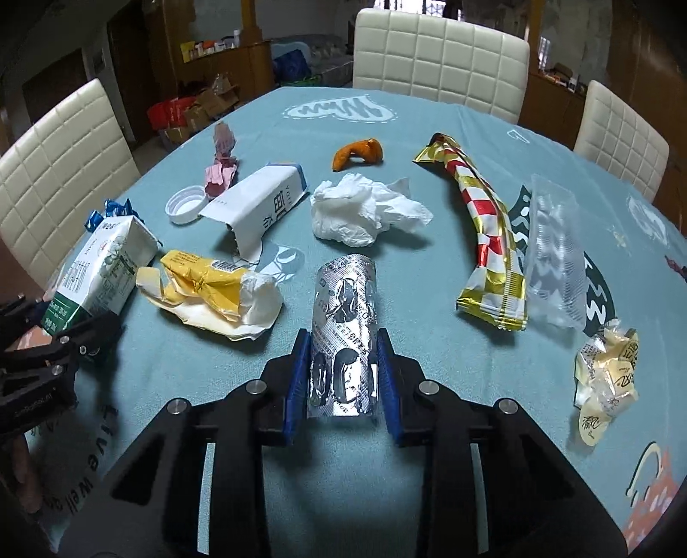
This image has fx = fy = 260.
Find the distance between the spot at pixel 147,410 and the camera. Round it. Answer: Around 10 centimetres.
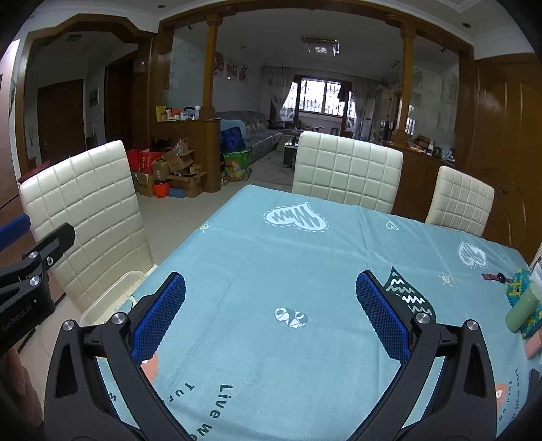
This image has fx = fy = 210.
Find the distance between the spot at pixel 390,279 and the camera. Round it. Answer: Around 36 centimetres.
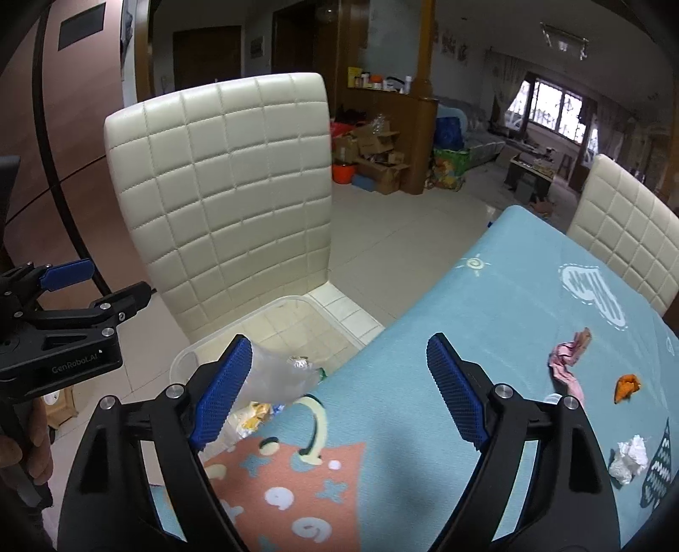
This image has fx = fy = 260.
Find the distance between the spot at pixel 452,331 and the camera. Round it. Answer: Around 22 centimetres.
